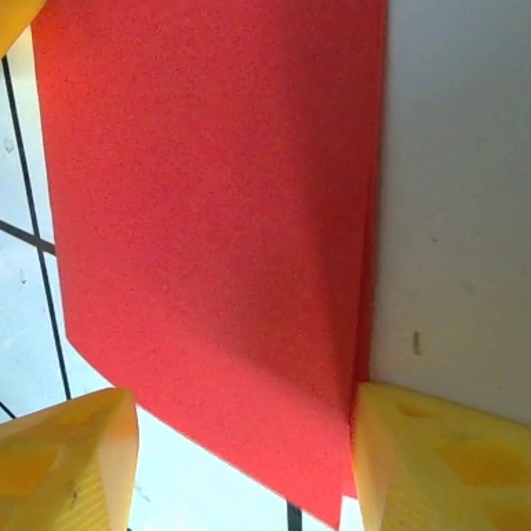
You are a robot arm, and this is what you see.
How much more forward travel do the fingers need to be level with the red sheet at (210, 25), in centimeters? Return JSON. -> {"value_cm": 3.0}
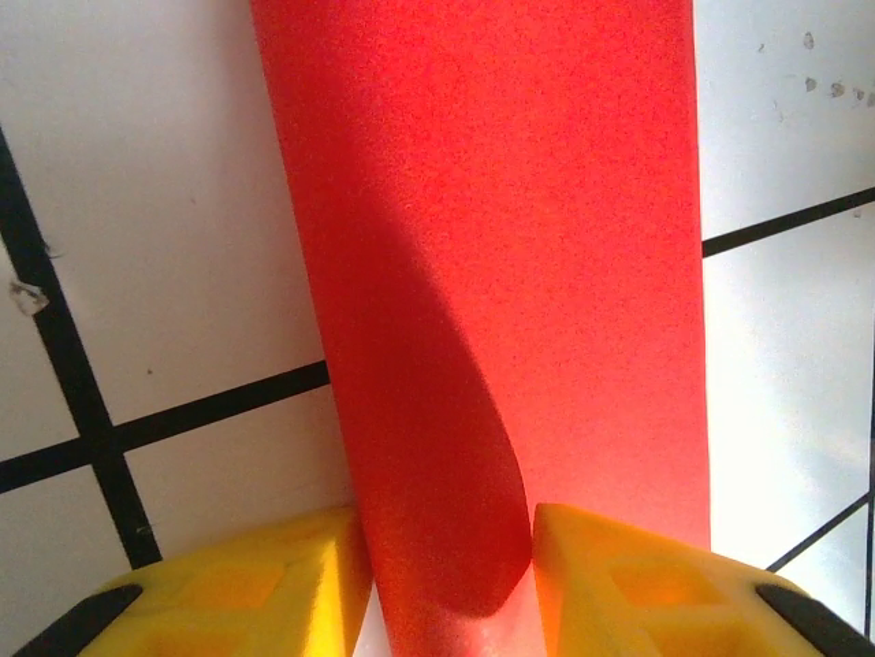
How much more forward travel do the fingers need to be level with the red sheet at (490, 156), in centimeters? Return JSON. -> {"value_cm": 2.1}
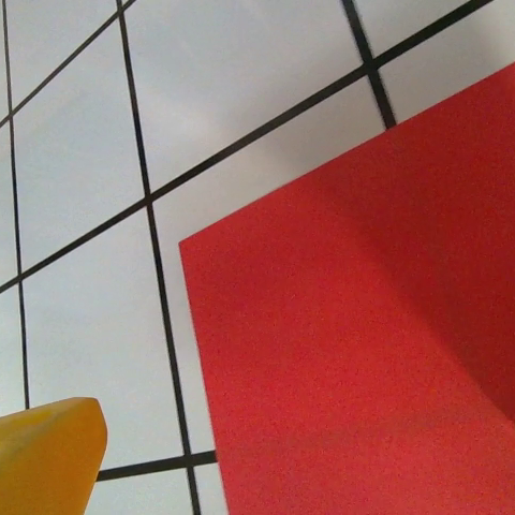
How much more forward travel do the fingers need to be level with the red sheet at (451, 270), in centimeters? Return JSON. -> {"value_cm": 2.8}
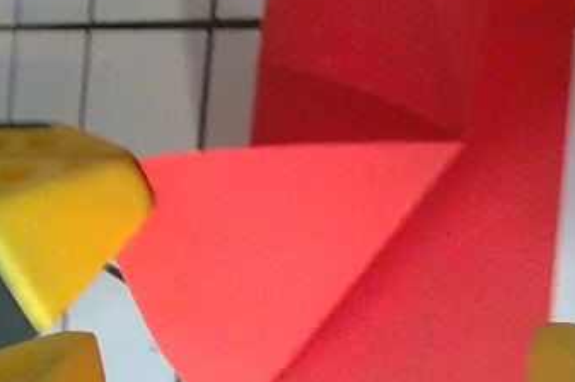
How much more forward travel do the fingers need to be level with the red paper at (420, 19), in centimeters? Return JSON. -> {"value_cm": 8.6}
